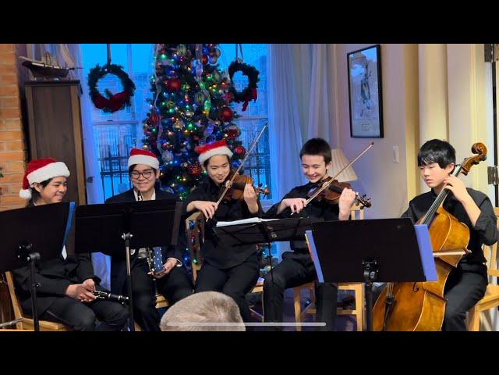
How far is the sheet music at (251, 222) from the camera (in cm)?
257.2
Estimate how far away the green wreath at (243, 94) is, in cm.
446.1
